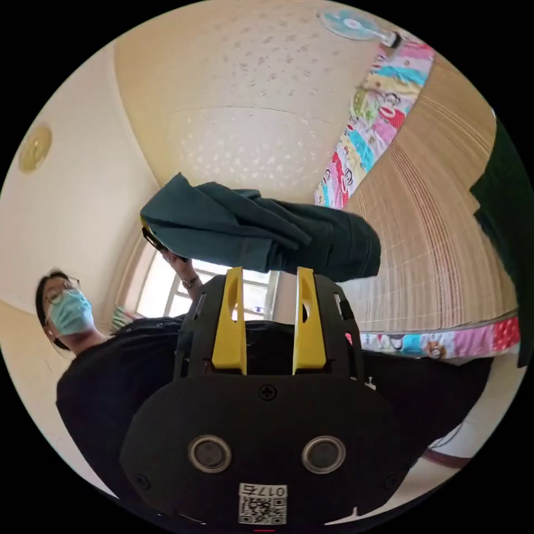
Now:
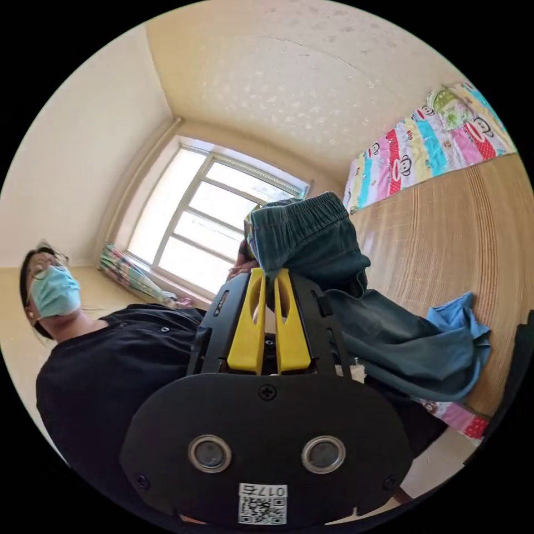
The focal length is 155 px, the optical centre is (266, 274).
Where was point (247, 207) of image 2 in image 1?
hidden
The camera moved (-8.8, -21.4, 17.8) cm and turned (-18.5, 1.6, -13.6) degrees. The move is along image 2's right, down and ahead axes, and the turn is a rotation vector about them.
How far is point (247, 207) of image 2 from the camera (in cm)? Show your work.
In image 1: hidden, so can't triangulate
Estimated depth ≈ 254.1 cm
